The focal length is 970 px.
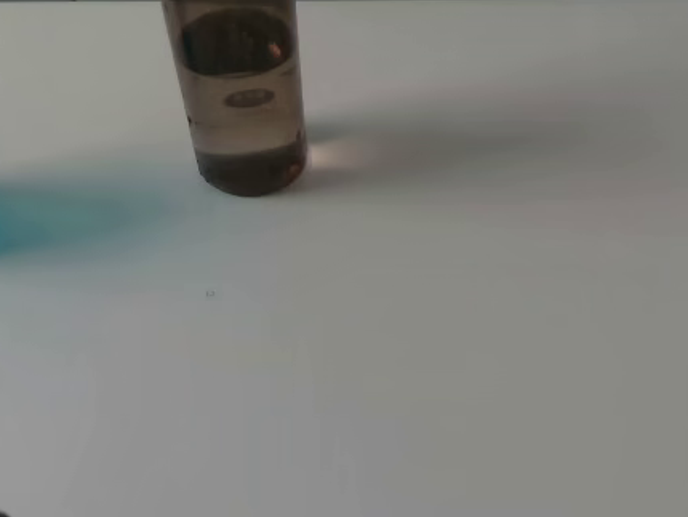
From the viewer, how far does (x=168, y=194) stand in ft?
1.738

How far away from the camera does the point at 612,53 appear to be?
1.993ft

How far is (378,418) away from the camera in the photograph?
0.425m

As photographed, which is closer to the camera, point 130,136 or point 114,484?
point 114,484

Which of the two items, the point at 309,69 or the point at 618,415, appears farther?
the point at 309,69

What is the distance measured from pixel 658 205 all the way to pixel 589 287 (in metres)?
0.073

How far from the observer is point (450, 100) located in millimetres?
580

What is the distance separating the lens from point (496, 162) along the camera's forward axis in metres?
0.540

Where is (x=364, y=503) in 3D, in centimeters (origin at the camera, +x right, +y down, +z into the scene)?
(0.8, 10.0, 39.7)

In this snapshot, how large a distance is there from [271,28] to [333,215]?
10.3cm

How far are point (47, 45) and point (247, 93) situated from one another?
20.7 centimetres

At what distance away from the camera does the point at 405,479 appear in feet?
1.325

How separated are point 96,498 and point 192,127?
20.0 centimetres

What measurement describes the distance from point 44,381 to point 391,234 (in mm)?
183

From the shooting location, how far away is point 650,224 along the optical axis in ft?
1.653

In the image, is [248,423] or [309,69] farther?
[309,69]

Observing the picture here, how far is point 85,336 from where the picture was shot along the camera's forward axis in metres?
0.461

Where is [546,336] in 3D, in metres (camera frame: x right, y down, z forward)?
(0.095, 0.037, 0.455)

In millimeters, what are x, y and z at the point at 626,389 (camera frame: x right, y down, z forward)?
(126, 59, 433)

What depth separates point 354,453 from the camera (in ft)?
1.354

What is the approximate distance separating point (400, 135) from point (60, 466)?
0.263 m
